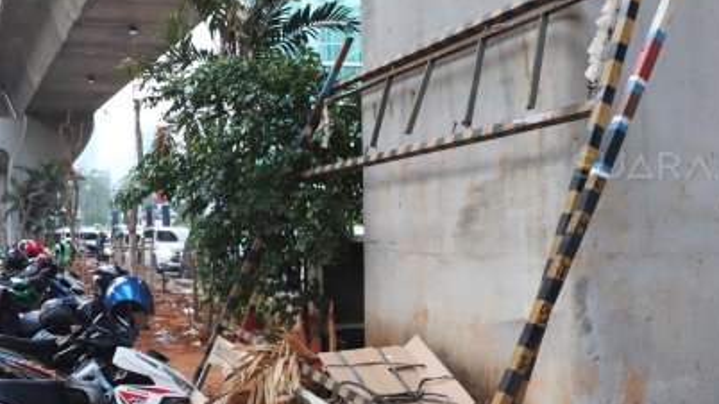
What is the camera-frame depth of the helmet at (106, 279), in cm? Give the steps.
Edge pixels: (94, 294), (123, 268)
Real size across the view ≈ 21.9 cm
Size in the image = √((123 - 94)² + (294 - 268)²) = 39 px
Focal length ≈ 870 px
Distance from the camera = focal length · real size / size in the image = 870 · 21.9 / 39 = 488.5 cm
